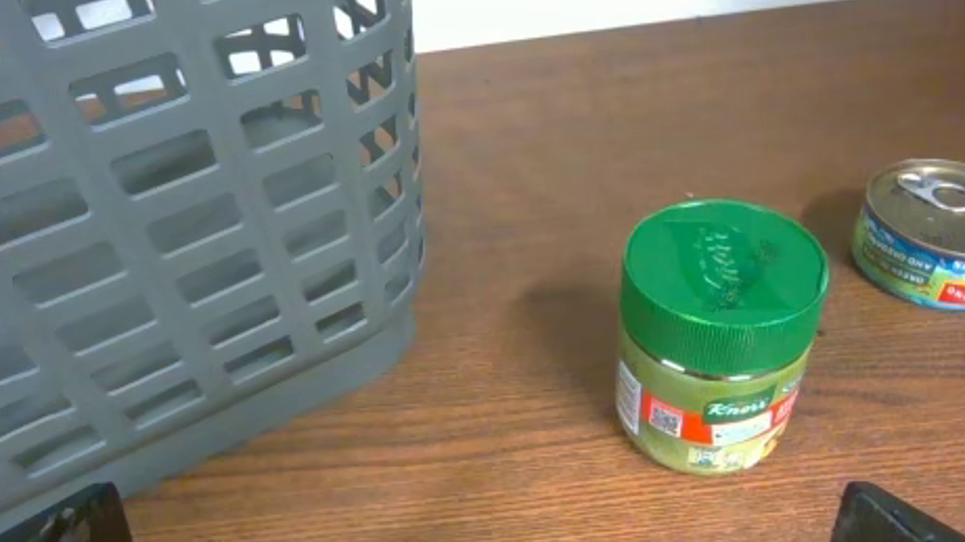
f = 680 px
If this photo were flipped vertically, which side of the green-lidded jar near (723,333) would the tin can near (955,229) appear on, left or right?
right
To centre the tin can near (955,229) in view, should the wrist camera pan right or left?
right
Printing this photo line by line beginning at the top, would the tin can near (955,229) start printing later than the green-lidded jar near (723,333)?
no
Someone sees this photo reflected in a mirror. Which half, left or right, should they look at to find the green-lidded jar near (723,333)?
left
